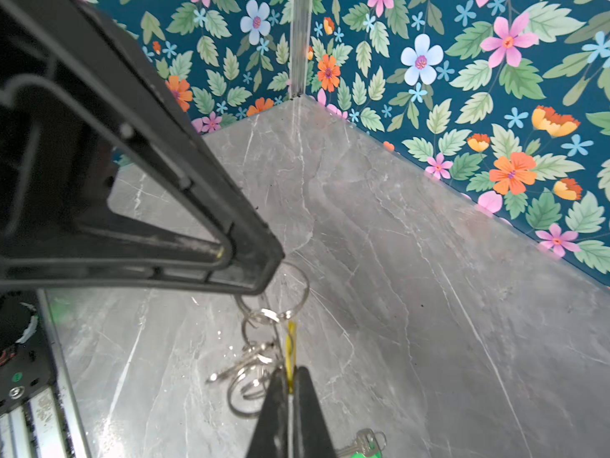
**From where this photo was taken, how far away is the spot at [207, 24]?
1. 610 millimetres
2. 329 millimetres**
1

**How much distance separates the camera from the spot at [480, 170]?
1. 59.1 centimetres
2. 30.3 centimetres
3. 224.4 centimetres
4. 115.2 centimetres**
1

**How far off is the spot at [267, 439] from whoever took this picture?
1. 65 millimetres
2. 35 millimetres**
1

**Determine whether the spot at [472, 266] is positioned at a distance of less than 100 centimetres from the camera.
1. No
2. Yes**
2

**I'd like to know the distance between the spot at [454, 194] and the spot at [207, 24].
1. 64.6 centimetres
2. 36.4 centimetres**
1

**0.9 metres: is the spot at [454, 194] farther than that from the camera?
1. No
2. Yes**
1

